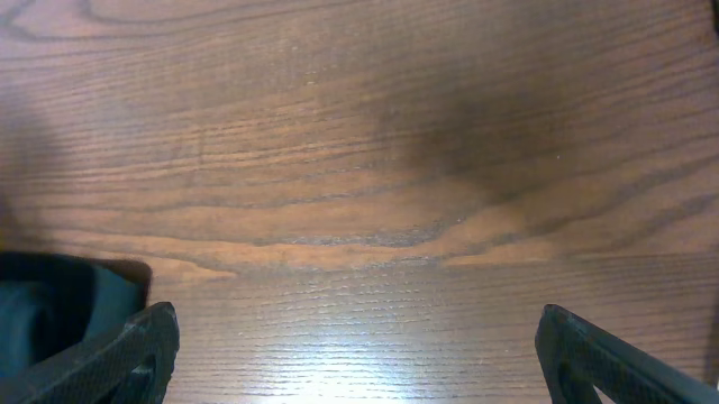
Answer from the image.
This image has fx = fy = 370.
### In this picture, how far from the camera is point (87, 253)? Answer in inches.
11.1 in

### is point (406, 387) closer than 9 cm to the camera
No

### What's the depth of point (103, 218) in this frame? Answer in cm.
28.4 cm

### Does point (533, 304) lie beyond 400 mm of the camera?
No

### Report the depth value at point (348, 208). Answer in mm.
240 mm

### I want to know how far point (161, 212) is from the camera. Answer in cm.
27.2 cm

